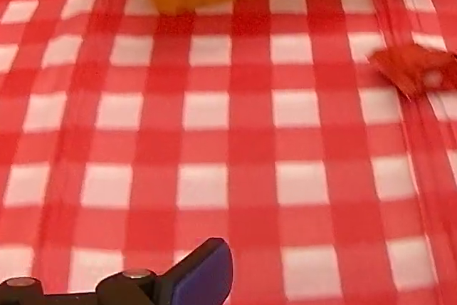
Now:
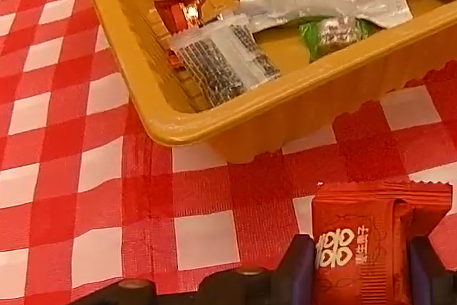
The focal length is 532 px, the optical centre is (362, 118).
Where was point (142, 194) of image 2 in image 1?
[101, 23]
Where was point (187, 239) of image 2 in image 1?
[121, 48]
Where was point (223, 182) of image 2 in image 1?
[153, 22]
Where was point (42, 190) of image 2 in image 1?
[37, 14]
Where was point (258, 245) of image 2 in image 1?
[162, 57]
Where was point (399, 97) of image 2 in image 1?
out of view
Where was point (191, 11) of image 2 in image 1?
out of view
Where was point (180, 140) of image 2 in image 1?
out of view
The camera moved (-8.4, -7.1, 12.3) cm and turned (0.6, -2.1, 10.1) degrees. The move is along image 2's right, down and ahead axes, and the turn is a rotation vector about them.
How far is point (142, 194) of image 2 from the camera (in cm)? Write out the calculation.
In image 1: (101, 23)
Lens distortion: too large to triangulate
Depth by eye ≈ 24.3 cm
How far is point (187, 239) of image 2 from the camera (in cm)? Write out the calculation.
In image 1: (121, 48)
Lens distortion: too large to triangulate
Depth by eye ≈ 23.0 cm
